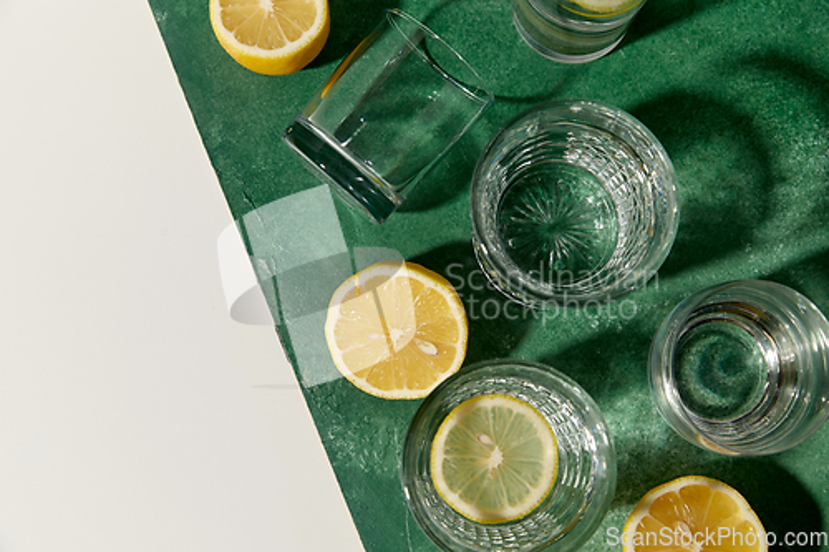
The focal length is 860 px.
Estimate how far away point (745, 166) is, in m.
0.38
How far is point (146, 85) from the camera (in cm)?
41.5
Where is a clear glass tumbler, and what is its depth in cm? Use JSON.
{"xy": [572, 473], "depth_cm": 36.5}
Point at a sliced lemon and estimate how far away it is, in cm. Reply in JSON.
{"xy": [397, 330], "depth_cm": 36.8}
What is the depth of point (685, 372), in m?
0.38
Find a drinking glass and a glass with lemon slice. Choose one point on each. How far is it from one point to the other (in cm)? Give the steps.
Drinking glass: pixel (388, 115), depth: about 36.2 cm
Glass with lemon slice: pixel (508, 461), depth: about 36.7 cm
Gap in the image plane: about 15.6 cm
Depth gap = 36.7 - 36.2 = 0.5 cm
Distance = sqrt(gap in the image plane^2 + depth gap^2) = sqrt(15.6^2 + 0.5^2) = 15.6 cm
